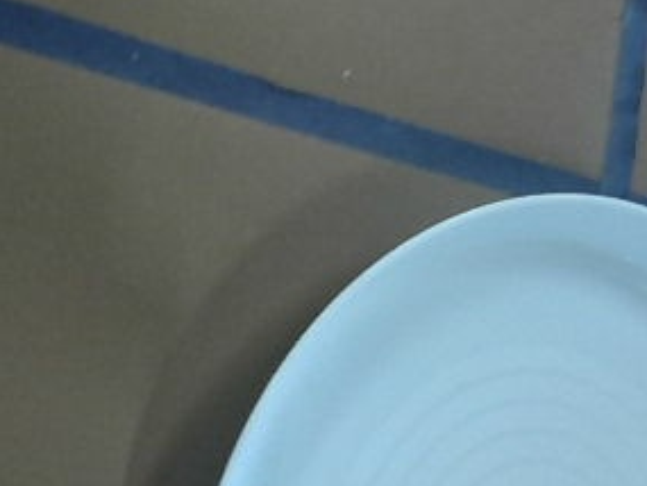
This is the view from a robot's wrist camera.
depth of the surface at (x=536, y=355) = 0.291 meters
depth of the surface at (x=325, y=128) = 0.282 meters
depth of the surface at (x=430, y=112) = 0.297 meters
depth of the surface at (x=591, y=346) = 0.298 meters
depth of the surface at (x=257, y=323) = 0.271 meters
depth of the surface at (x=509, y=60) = 0.310 meters
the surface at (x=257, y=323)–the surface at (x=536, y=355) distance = 0.078 meters
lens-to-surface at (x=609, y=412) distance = 0.302 meters
